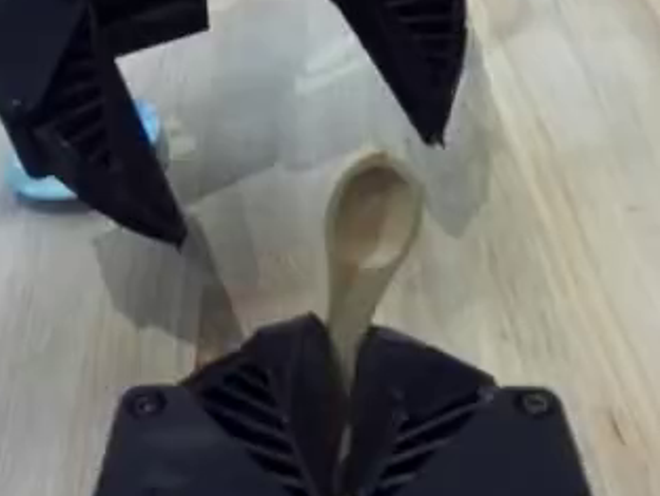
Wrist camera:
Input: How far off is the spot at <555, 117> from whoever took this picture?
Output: 36.3 cm
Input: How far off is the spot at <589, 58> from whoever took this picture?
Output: 39.0 cm
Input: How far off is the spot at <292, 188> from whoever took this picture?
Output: 35.8 cm
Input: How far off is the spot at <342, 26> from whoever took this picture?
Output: 44.6 cm
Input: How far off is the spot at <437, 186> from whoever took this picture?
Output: 34.4 cm
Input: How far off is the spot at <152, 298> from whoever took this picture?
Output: 32.5 cm
